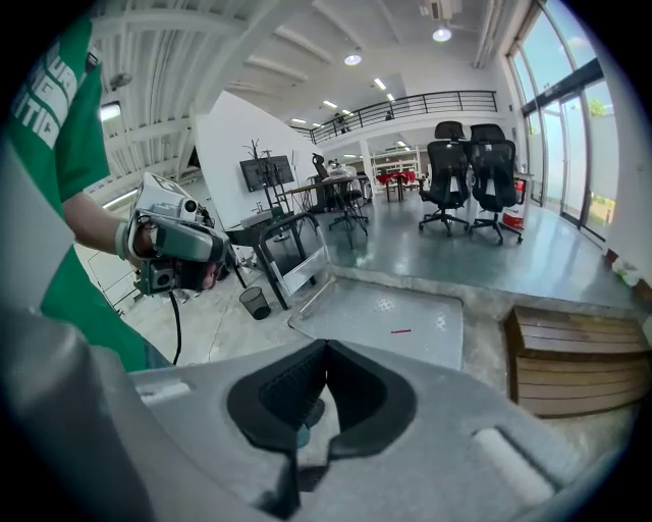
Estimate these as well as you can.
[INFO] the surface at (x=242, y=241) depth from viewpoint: 1.206 metres
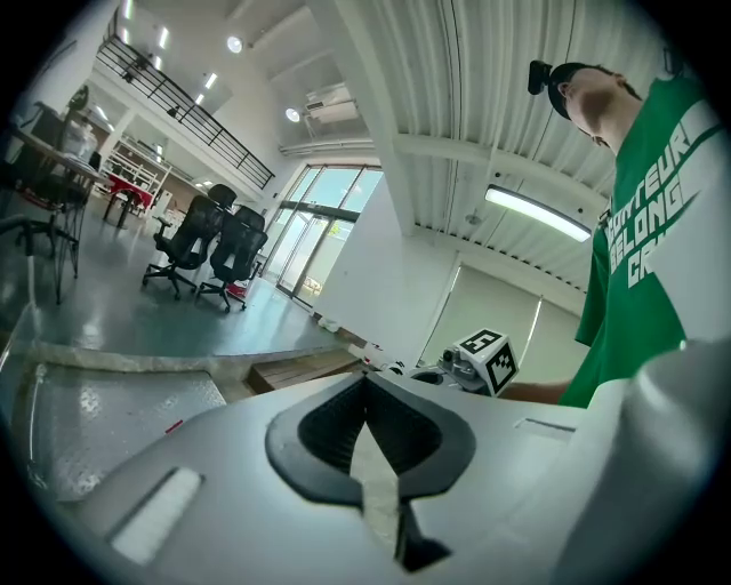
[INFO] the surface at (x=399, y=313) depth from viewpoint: 3.090 metres
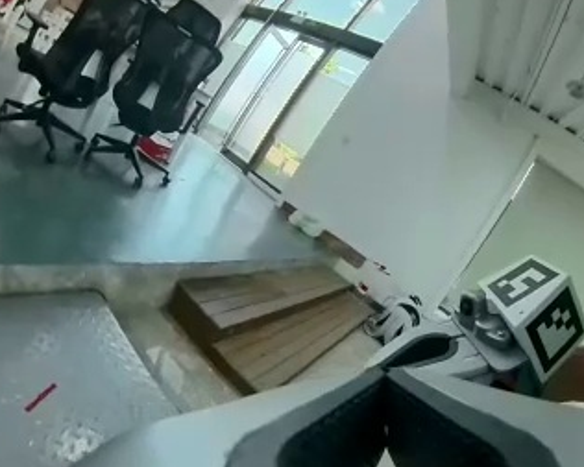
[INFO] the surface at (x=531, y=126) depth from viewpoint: 2.155 metres
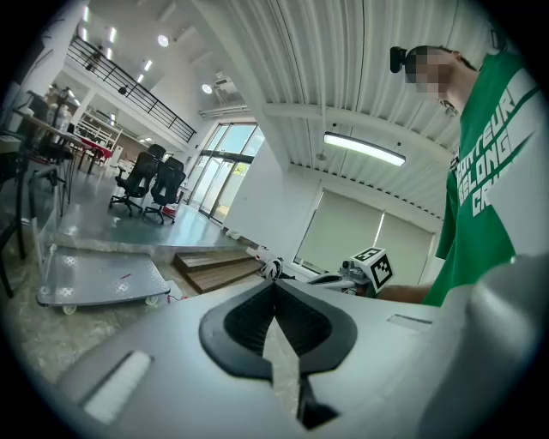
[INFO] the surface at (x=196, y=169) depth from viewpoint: 5.322 metres
